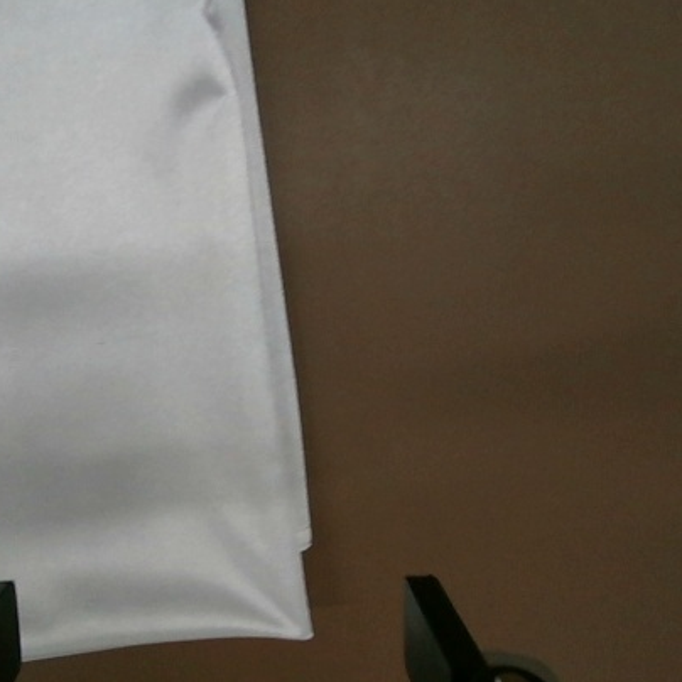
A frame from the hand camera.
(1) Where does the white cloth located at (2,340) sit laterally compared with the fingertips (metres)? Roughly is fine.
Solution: Left by 0.10 m.
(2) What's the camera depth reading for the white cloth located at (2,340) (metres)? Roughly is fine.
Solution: 0.30 m.
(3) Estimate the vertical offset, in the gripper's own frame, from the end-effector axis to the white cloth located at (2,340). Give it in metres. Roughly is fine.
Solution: Up by 0.05 m.
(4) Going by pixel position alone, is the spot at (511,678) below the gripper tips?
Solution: Yes.
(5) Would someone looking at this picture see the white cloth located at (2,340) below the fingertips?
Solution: No.
